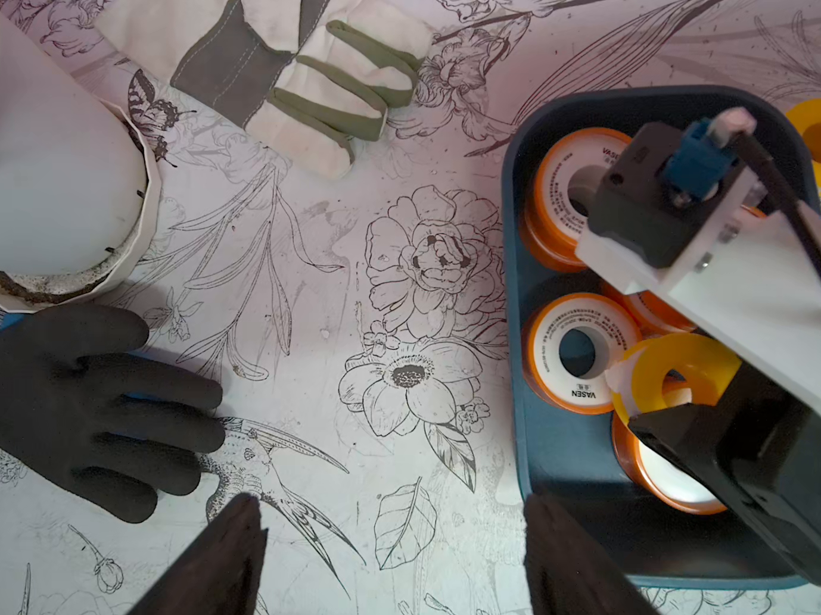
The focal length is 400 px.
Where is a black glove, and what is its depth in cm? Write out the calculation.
Position in the image: (90, 398)
Edges: (44, 477), (147, 326)
Apparent span = sqrt((147 - 44)^2 + (477 - 326)^2) = 183 px
Actual span: about 11.7 cm
Depth = focal length * actual span / apparent span = 400 * 11.7 / 183 = 25.6 cm
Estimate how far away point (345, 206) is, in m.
0.309
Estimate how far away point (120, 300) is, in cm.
31.3
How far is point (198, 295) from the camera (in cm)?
30.8
